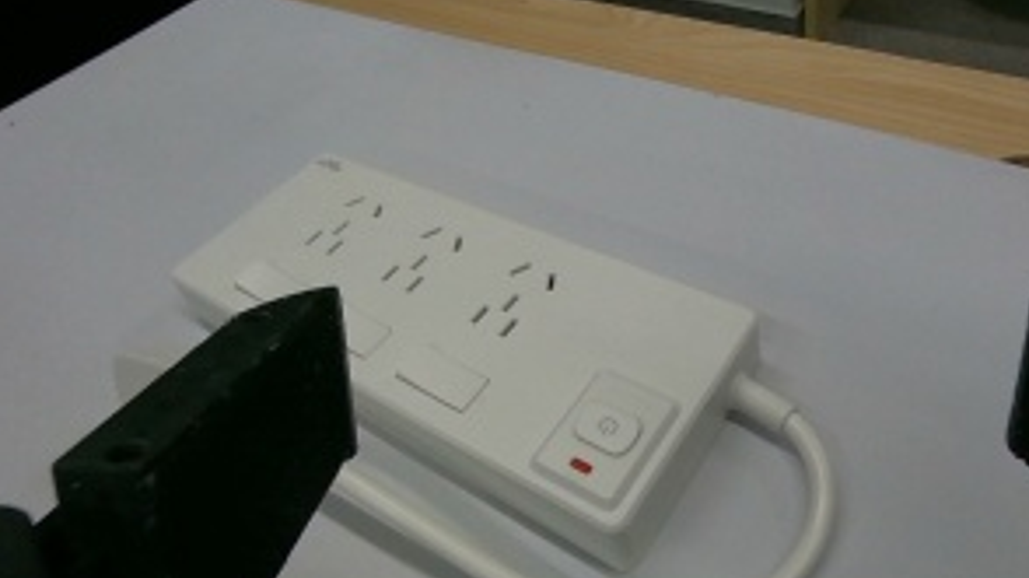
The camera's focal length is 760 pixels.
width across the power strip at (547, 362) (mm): 89
